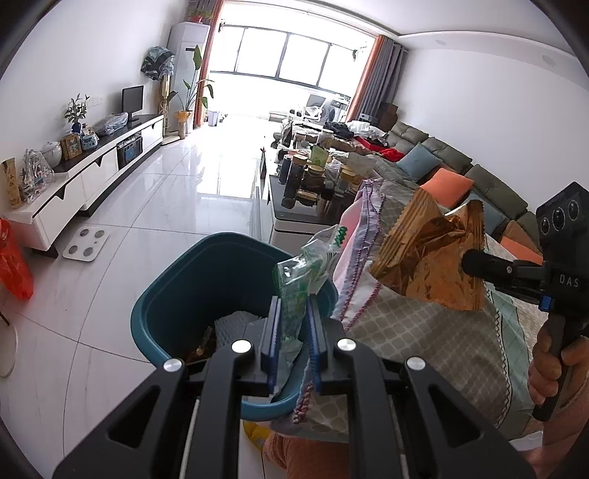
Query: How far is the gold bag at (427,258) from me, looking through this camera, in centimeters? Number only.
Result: 13.6
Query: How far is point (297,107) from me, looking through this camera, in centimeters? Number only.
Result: 365.9
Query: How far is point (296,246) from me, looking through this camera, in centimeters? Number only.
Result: 92.1
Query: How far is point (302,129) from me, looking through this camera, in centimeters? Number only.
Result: 205.0
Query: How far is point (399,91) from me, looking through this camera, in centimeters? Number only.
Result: 270.1
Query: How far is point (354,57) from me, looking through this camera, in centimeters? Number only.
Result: 329.4
